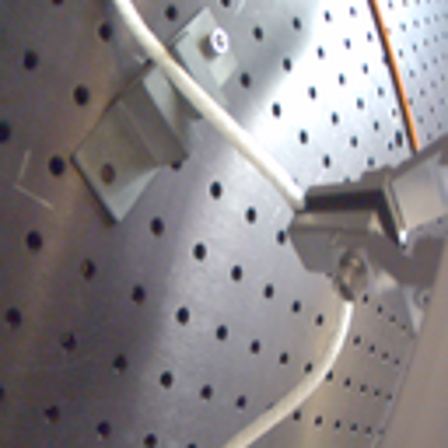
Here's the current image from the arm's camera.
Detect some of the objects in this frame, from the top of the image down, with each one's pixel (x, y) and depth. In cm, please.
- silver screw: [218, 40]; 17.6 cm
- white cable: [232, 127]; 13.2 cm
- gray metal bracket: [145, 131]; 15.0 cm

